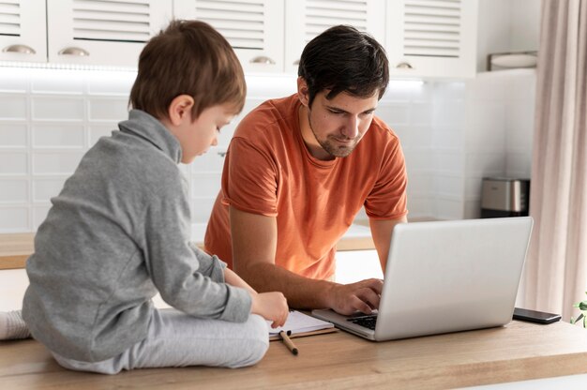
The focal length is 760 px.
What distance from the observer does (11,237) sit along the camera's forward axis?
3414 millimetres

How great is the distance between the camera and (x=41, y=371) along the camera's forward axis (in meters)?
1.24

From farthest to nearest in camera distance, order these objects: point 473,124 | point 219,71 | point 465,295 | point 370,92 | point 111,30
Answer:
point 473,124 > point 111,30 > point 370,92 > point 465,295 > point 219,71

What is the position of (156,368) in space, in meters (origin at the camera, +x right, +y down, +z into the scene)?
(-0.23, 0.29, 1.26)

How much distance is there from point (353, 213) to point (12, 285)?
5.10ft

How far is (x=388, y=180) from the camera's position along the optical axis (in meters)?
2.12

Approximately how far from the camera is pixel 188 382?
1.20m

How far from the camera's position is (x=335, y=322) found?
1.57 meters

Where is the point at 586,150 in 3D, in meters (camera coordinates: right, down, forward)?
(1.35, -0.20, 3.49)

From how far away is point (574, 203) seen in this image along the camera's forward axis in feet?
11.7

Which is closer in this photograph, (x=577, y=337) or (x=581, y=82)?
(x=577, y=337)

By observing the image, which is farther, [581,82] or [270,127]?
[581,82]

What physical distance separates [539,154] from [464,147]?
1.60 feet

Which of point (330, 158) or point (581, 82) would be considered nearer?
point (330, 158)

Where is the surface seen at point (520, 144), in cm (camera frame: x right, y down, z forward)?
(123, -27, 411)

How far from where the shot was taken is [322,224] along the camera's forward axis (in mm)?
2115

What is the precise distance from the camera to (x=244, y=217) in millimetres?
1874

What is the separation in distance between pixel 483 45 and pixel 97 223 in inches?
134

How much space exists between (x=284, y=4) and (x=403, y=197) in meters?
1.69

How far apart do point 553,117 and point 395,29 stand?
88 cm

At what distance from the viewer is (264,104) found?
2074mm

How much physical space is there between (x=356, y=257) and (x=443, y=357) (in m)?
2.19

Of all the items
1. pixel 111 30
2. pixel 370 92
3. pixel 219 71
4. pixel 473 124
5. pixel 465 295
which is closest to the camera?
pixel 219 71
